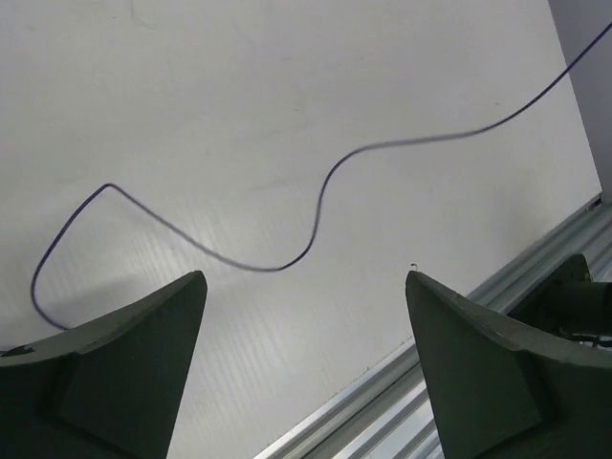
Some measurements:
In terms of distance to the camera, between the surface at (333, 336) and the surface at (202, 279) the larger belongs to the surface at (333, 336).
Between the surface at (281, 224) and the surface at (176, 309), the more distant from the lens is the surface at (281, 224).
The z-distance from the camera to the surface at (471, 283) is 0.399 m.
